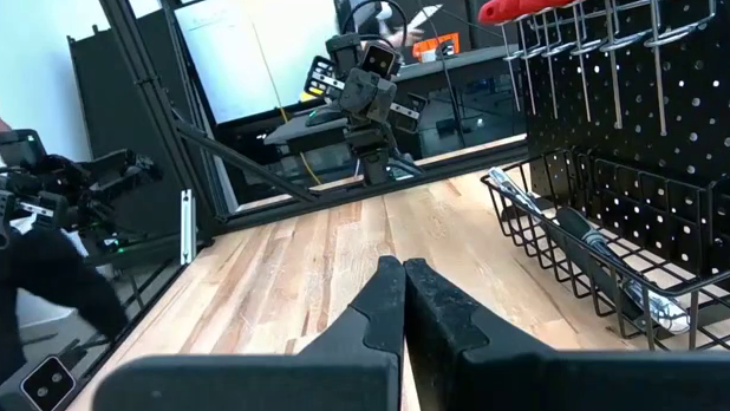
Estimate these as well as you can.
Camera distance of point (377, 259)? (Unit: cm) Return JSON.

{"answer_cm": 52.1}

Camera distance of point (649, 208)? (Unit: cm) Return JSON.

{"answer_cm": 34.0}

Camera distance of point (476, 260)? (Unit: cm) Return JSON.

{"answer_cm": 45.4}

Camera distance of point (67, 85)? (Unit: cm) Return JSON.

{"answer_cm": 268.2}

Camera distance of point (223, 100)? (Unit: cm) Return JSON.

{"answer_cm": 299.1}

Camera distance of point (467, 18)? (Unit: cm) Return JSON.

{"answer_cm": 143.1}

